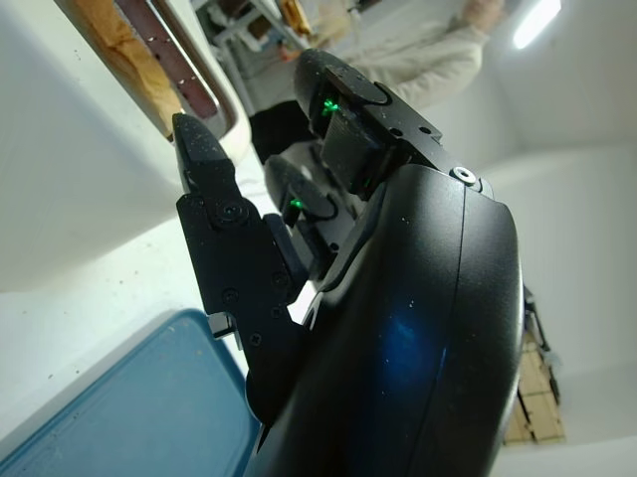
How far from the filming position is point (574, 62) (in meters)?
2.541

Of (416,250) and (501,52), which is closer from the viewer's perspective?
(416,250)

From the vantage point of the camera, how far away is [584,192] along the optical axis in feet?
8.560

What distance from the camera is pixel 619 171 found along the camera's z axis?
2.486 m

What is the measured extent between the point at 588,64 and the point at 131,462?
147.86 inches

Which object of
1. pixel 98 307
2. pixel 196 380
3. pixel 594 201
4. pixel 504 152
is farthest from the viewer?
pixel 504 152

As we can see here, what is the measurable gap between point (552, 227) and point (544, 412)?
163.8 cm

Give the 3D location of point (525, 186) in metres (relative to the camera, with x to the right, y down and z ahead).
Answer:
(2.035, -0.441, 2.789)

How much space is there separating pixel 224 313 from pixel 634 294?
3.814 metres

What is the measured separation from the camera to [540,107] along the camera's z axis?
2.862m

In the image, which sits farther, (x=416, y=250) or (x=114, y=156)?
(x=114, y=156)

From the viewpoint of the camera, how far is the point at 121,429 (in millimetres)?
209

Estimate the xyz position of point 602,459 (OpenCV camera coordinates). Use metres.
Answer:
(2.428, 1.868, 2.304)

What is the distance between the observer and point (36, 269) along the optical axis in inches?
6.42

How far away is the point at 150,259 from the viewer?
0.285m

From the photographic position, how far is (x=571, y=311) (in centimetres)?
271.7

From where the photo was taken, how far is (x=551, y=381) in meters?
2.606

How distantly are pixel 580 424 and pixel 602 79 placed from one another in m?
2.988

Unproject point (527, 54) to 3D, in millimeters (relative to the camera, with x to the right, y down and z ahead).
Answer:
(2081, -1705, 2792)

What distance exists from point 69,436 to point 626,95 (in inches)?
146.41

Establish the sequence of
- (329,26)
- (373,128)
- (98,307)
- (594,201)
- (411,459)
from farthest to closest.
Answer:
(594,201) > (329,26) > (98,307) > (373,128) > (411,459)

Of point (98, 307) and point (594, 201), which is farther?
point (594, 201)

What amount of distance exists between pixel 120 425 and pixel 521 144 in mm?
3834
